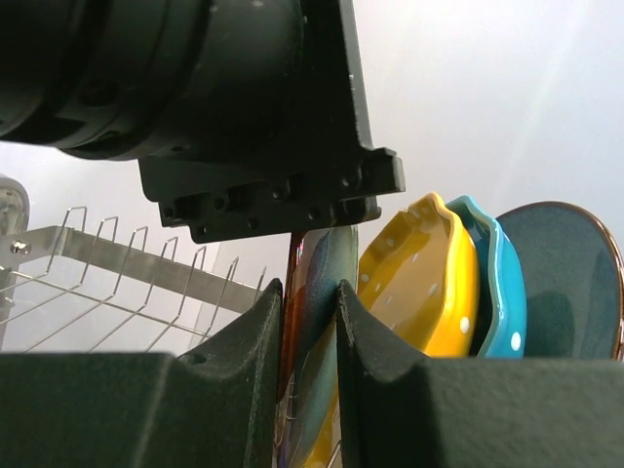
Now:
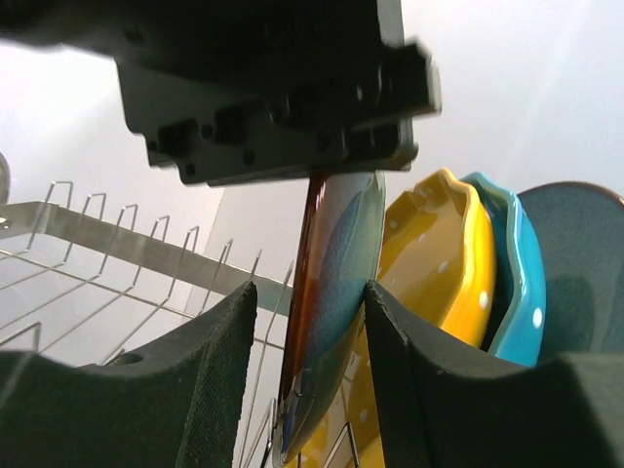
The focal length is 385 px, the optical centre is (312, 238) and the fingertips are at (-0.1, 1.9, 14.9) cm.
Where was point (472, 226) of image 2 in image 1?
[455, 253]
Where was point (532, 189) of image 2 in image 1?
[524, 207]
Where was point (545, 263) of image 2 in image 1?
[530, 284]
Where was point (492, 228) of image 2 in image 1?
[477, 253]
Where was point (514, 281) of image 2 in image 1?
[493, 307]
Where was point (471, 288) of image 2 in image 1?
[452, 313]
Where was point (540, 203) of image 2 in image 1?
[529, 221]
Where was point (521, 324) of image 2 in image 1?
[499, 347]
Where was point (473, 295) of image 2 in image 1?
[454, 320]
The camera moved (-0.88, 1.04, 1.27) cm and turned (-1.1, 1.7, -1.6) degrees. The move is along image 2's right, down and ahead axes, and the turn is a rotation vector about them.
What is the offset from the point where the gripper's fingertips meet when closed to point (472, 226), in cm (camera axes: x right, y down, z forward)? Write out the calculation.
Same point in image 1: (455, 253)
Lens distortion: small
Without the rotation = (455, 253) rotated by (1.1, -1.7, 1.6) degrees = (442, 249)
Parallax in x = 442 - 472 = -30 px
Pixels from centre = 442 - 312 = 130 px
Depth = (focal length * move right - pixels from centre * move ahead) / parallax = (385 * (-0.88) - 130 * 1.27) / (-30) = (-338.8 - 165.1) / (-30) = -503.9 / (-30) = 16.8 cm
Right of the camera = (x - centre x) * depth / focal length = (472 - 312) * 16.8 / 385 = 7.0 cm
Down from the camera = (y - centre y) * depth / focal length = (226 - 238) * 16.8 / 385 = -0.5 cm
Offset = (right, down, depth) - fingertips = (7.0, -0.5, 16.8) - (-0.1, 1.9, 14.9) = (7.1, -2.4, 1.9) cm
Between the fingers? no
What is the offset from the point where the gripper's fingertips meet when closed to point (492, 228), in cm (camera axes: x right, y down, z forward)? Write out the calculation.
Same point in image 1: (477, 253)
Lens distortion: small
Without the rotation = (477, 253) rotated by (1.1, -1.7, 1.6) degrees = (463, 250)
Parallax in x = 463 - 492 = -29 px
Pixels from centre = 463 - 312 = 151 px
Depth = (focal length * move right - pixels from centre * move ahead) / parallax = (385 * (-0.88) - 151 * 1.27) / (-29) = (-338.8 - 191.77) / (-29) = -530.57 / (-29) = 18.3 cm
Right of the camera = (x - centre x) * depth / focal length = (492 - 312) * 18.3 / 385 = 8.6 cm
Down from the camera = (y - centre y) * depth / focal length = (228 - 238) * 18.3 / 385 = -0.5 cm
Offset = (right, down, depth) - fingertips = (8.6, -0.5, 18.3) - (-0.1, 1.9, 14.9) = (8.7, -2.4, 3.4) cm
Between the fingers? no
